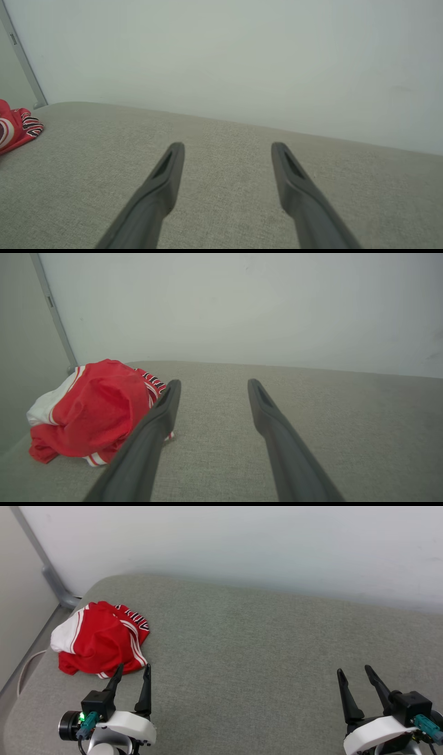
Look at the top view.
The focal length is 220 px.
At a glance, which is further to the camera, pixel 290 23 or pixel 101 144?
pixel 290 23

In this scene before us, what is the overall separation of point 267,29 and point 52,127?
20.68 inches

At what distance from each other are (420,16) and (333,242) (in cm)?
55.6

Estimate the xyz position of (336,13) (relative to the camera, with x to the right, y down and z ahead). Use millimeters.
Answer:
(241, -234, 461)

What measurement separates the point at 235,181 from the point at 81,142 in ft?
0.992

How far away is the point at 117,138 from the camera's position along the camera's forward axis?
41.5cm

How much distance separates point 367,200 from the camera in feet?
0.886

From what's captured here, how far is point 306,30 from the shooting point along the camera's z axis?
0.494 metres

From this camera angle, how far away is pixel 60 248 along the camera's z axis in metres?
0.228

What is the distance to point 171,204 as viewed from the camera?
83 mm

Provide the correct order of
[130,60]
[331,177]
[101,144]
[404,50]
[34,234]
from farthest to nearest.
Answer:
[130,60]
[404,50]
[101,144]
[331,177]
[34,234]

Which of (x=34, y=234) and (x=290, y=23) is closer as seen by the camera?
(x=34, y=234)

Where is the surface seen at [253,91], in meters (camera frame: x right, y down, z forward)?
(0.084, -0.088, 0.600)

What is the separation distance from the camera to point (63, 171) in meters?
0.333

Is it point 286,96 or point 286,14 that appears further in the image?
point 286,96

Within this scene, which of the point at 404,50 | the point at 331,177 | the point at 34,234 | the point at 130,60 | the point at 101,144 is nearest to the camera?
the point at 34,234

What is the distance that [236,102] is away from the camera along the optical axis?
2.067 feet

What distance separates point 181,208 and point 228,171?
0.088 m

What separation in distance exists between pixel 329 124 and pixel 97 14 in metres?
0.735

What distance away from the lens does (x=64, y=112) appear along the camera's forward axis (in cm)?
55.2

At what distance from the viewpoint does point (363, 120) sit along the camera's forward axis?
1.738 ft

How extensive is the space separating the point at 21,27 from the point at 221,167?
978mm

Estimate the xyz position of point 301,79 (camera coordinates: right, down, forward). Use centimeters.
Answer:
(19.6, -11.1, 54.1)
